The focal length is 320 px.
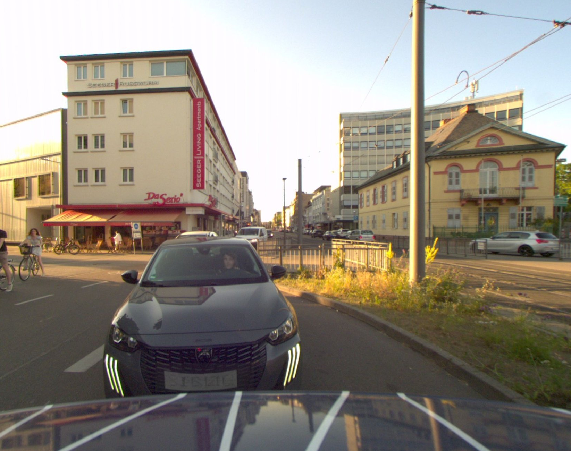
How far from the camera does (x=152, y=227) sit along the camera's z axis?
944 inches

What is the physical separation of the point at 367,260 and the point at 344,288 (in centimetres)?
264

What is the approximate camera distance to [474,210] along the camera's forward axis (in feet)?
111

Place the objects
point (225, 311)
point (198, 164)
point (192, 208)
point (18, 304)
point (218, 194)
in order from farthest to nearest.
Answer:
point (218, 194) → point (198, 164) → point (192, 208) → point (18, 304) → point (225, 311)

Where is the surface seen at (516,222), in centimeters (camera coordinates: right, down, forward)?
(2089, -20, 3307)

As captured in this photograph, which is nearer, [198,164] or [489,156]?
[198,164]

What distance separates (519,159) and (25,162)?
45.6 m

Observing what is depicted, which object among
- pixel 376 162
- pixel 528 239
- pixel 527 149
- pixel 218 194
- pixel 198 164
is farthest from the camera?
pixel 376 162

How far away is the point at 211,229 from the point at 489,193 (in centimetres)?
2842

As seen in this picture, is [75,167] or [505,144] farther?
[505,144]

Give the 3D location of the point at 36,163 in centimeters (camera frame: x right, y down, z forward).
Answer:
(-2227, -551, 2514)

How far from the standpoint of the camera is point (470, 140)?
3393cm

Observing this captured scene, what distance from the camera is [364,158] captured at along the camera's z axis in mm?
73087

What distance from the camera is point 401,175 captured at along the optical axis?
4213cm

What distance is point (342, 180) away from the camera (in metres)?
74.5

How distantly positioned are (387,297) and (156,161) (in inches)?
903

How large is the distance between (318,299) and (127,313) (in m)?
5.02

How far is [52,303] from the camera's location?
662 centimetres

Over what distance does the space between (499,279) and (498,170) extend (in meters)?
27.1

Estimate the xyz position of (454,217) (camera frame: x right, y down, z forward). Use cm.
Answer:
(1611, -79, 3419)

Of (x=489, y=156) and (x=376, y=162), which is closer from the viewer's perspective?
(x=489, y=156)

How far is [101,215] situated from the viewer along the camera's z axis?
2257cm

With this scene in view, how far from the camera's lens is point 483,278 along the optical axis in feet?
36.6
